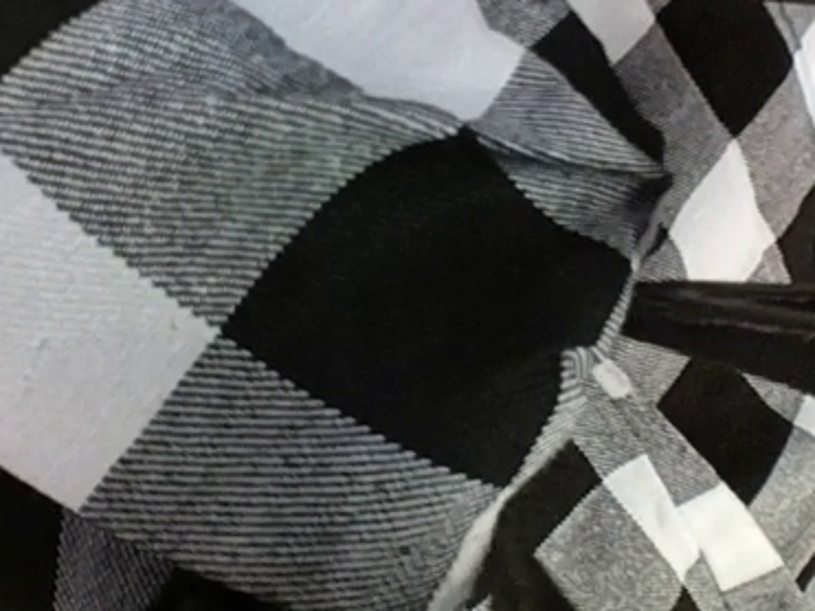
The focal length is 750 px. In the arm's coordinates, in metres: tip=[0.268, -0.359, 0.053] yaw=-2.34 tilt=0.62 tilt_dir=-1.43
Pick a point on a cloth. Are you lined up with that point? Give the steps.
Cloth: pixel (181, 194)
Where the gripper would land if it went straight down: (360, 575)
Gap right in the image ≈ -0.025 m
Gap up in the image ≈ 0.051 m
Image right, in the arm's axes = (cos(yaw), sin(yaw)) = (cos(-2.34), sin(-2.34)) = (-0.696, -0.718)
Image up, in the arm's axes = (-sin(yaw), cos(yaw)) = (0.718, -0.696)
Move = gap right × image right + gap up × image up = -0.025 × (-0.696, -0.718) + 0.051 × (0.718, -0.696) = (0.054, -0.018) m
New position = tip + move = (0.268, -0.359) + (0.054, -0.018) = (0.322, -0.377) m
Distance to move = √(0.054² + (-0.018)²) = 0.057 m
Lined up (within 0.02 m)? 0.057 ≥ 0.02, so no
